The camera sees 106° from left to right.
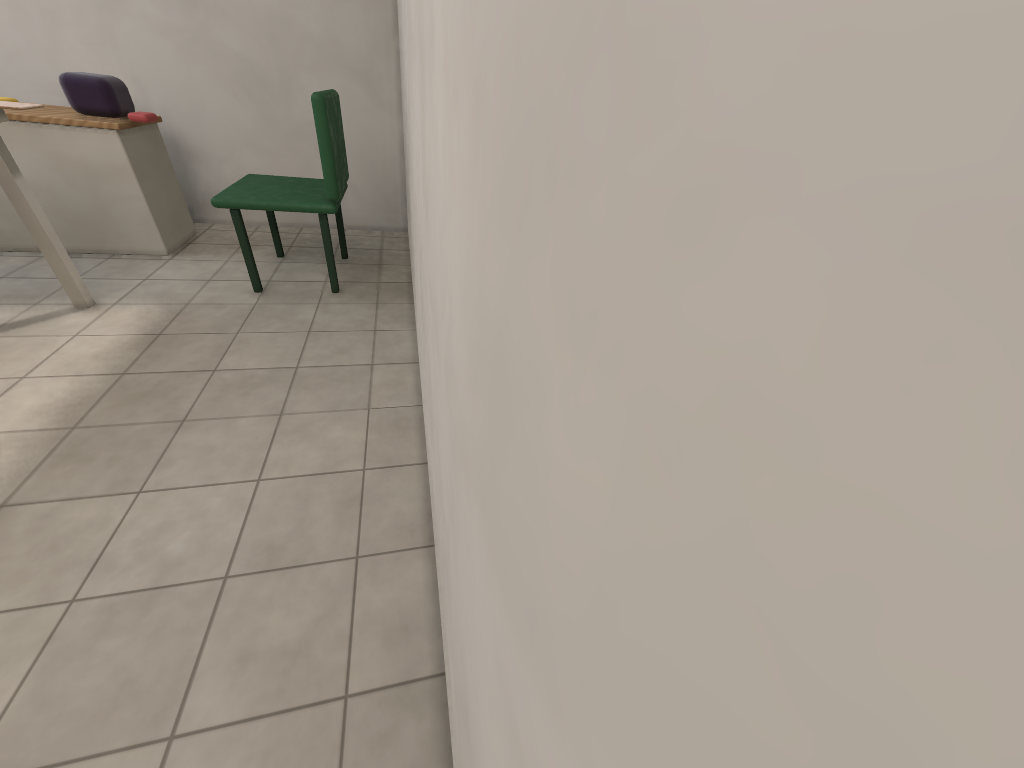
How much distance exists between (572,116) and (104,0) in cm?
370.6

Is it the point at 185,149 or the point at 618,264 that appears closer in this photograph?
the point at 618,264

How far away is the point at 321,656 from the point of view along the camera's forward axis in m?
0.841

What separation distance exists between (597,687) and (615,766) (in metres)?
0.014

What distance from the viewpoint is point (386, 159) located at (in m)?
2.908

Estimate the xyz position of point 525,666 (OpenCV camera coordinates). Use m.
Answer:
(0.005, 0.112, 0.154)

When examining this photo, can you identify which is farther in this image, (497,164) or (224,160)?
(224,160)

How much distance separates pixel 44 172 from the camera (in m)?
2.013

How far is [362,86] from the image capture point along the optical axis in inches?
103.39

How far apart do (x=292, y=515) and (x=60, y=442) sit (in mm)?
811

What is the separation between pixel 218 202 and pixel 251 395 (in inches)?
40.56

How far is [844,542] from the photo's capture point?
0.118 feet

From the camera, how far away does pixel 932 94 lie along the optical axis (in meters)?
0.028

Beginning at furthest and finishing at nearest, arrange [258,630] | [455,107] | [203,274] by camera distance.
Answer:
1. [203,274]
2. [258,630]
3. [455,107]

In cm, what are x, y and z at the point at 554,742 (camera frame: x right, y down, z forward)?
(1.3, 11.4, 12.3)

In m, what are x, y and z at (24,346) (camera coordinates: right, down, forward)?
(-1.942, -0.149, 1.549)

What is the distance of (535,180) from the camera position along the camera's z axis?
0.113 meters

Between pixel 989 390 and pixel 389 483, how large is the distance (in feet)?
4.268

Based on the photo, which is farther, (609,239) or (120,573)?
(120,573)

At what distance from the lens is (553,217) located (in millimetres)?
101

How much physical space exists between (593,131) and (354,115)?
133.38 inches

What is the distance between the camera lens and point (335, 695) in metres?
0.791

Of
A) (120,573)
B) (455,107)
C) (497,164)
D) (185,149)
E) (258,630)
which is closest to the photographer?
(497,164)
